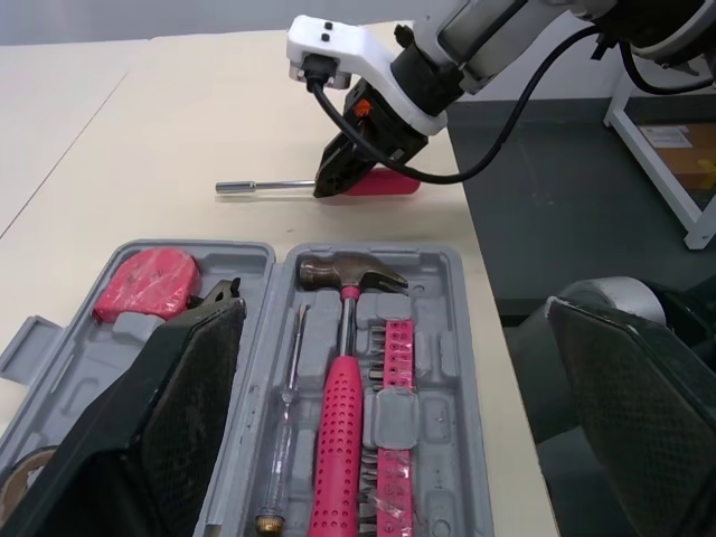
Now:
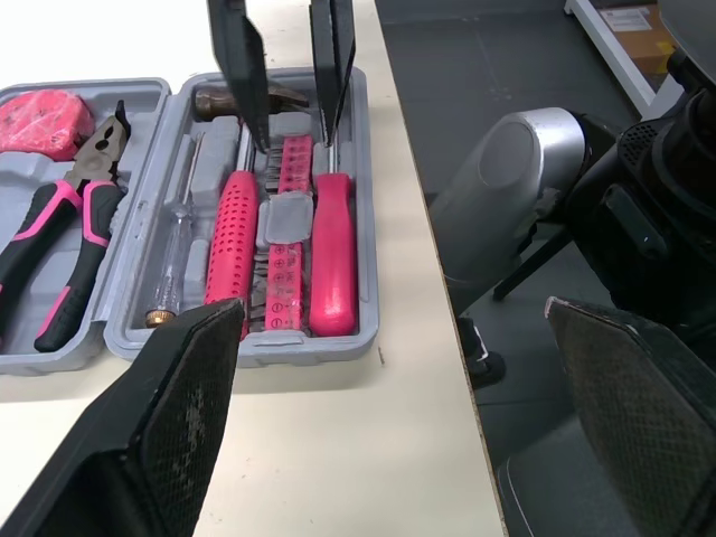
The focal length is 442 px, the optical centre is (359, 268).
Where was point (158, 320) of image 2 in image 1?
[269, 527]
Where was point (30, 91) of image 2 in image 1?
[150, 247]
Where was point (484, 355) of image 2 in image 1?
hidden
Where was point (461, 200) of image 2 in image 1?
[532, 356]
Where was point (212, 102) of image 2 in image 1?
[315, 273]
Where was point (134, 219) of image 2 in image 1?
[246, 405]
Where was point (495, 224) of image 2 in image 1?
[569, 387]
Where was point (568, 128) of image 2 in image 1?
[648, 304]
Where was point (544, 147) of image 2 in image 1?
hidden
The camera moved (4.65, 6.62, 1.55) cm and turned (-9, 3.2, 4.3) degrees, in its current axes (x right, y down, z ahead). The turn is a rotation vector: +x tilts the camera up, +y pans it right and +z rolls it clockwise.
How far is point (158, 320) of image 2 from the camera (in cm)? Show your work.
Match in image 1: (269, 527)
Lens distortion: small
Without the rotation = (269, 527) rotated by (9, -3.2, -4.3) degrees = (267, 450)
Disparity in y = 450 - 320 = 130 px
Pixels from centre = 450 - 268 = 182 px
Depth = (focal length * move down - pixels from centre * move ahead) / disparity = (442 * 6.62 - 182 * 1.55) / 130 = (2926.04 - 282.1) / 130 = 2643.94 / 130 = 20.3 cm
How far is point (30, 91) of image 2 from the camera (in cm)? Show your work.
Match in image 1: (150, 247)
Lens distortion: small
Without the rotation = (150, 247) rotated by (9, -3.2, -4.3) degrees = (111, 192)
Disparity in y = 192 - 91 = 101 px
Pixels from centre = 192 - 268 = -76 px
Depth = (focal length * move down - pixels from centre * move ahead) / disparity = (442 * 6.62 - (-76) * 1.55) / 101 = (2926.04 - (-117.8)) / 101 = 3043.84 / 101 = 30.1 cm
